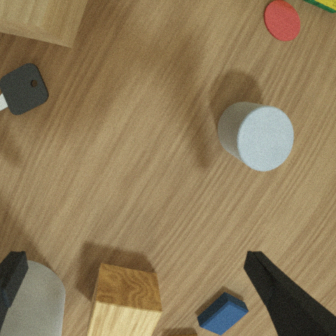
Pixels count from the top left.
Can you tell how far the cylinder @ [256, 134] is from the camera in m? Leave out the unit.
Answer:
0.124
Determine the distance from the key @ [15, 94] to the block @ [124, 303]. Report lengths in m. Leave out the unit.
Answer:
0.124
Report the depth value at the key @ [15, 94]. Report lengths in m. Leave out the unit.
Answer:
0.128
